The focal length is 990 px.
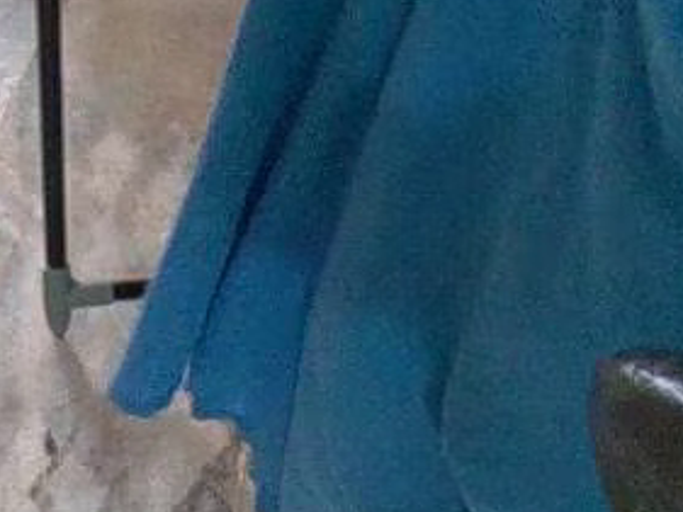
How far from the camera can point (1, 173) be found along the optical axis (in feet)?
2.921

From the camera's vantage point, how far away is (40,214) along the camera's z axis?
873 mm

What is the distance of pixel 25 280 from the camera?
0.828 meters

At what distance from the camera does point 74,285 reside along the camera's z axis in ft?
2.586
